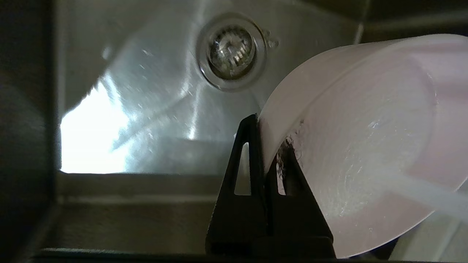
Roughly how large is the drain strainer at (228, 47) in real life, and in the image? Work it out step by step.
Real size ≈ 11.0 cm
Endpoints: (218, 18), (243, 86)
Size in pixels = √((243 - 218)² + (86 - 18)²) = 72 px
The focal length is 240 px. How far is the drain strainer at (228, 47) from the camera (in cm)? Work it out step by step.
Depth = focal length × real size / size in pixels = 240 × 11.0 / 72 = 36.7 cm
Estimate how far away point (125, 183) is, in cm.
37.2
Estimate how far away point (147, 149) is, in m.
0.369
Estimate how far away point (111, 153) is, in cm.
35.2
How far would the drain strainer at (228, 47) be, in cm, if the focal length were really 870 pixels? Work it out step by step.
Depth = focal length × real size / size in pixels = 870 × 11.0 / 72 = 132.9 cm
